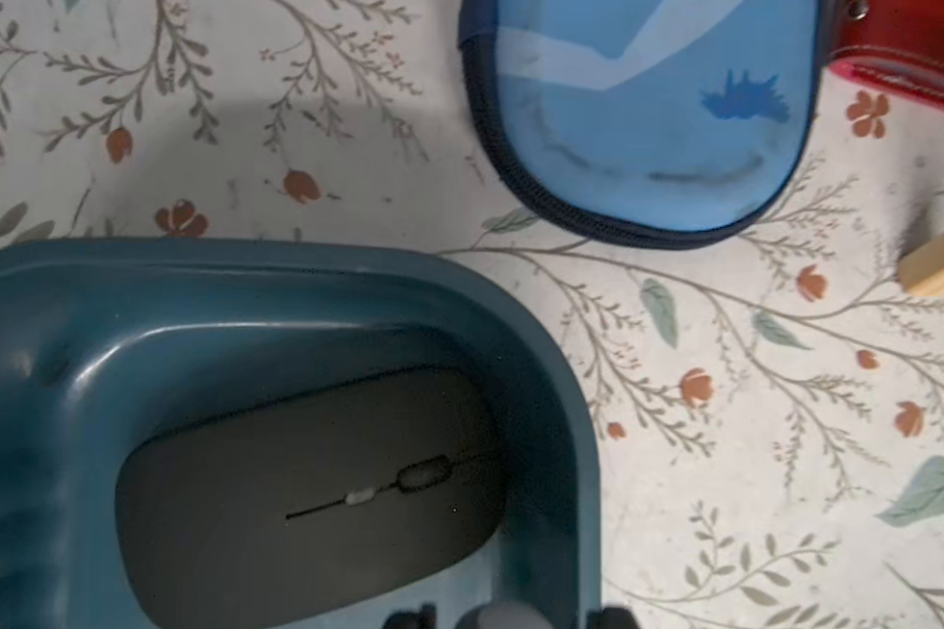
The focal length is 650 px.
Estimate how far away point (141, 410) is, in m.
0.194
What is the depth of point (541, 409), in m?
0.163
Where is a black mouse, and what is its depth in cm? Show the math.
Position in the image: (318, 499)
Edge pixels: (121, 556), (502, 453)
Apparent span = √((502 - 121)² + (556 - 453)²) = 395 px
Actual span ≈ 11.1 cm
Distance from the camera = focal length · actual span / apparent span = 650 · 11.1 / 395 = 18.3 cm
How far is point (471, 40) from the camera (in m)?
0.193
